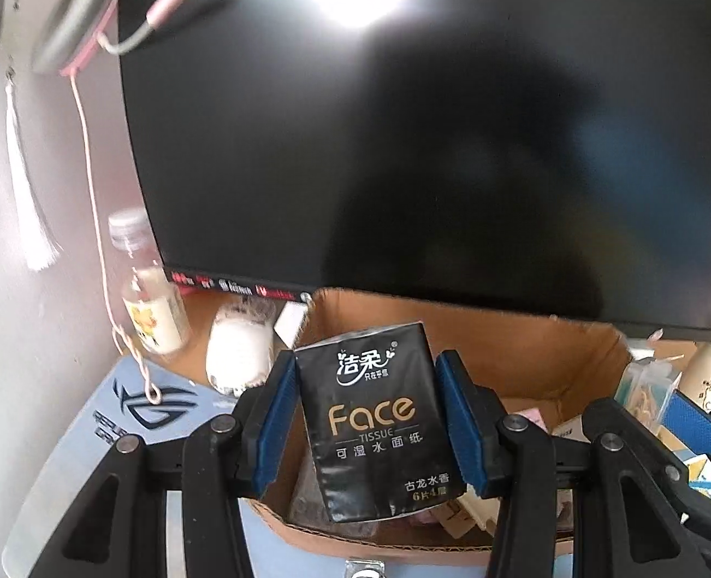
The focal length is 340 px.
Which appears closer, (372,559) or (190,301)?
(372,559)

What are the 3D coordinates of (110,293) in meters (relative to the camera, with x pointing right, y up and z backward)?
(-0.230, -0.007, -0.255)

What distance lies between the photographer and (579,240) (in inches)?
7.07

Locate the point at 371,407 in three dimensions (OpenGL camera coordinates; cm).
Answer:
(0.5, -3.9, -10.7)

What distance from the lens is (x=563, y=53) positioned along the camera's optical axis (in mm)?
110

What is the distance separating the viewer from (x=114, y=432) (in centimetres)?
22.2

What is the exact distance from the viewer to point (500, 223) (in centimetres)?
18.2

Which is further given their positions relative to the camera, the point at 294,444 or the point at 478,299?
the point at 478,299

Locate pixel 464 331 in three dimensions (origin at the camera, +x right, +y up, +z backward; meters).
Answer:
(0.077, -0.031, -0.231)

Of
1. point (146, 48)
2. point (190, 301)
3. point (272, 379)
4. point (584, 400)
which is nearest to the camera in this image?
point (272, 379)

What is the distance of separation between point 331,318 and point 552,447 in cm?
18.7

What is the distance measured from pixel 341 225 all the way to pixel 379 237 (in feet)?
0.08

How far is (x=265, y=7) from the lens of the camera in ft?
0.39

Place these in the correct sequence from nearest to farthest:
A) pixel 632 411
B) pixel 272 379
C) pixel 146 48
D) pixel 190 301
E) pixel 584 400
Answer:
pixel 272 379 → pixel 146 48 → pixel 632 411 → pixel 584 400 → pixel 190 301

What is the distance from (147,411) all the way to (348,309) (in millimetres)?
207

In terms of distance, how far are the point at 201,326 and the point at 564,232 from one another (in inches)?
13.61

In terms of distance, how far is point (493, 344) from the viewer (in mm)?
235

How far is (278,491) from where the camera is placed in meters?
0.16

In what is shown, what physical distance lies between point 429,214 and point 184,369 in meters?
0.26

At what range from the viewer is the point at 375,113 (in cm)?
15.2

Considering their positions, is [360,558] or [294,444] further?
[294,444]

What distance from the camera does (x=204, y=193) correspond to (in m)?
0.20

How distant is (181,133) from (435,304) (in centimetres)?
19.7
